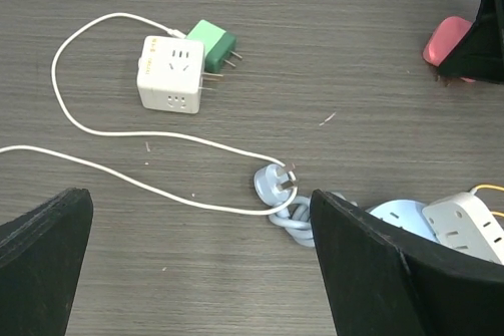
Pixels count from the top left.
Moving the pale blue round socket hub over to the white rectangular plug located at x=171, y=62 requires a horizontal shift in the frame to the left.
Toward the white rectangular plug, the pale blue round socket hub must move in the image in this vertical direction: up.
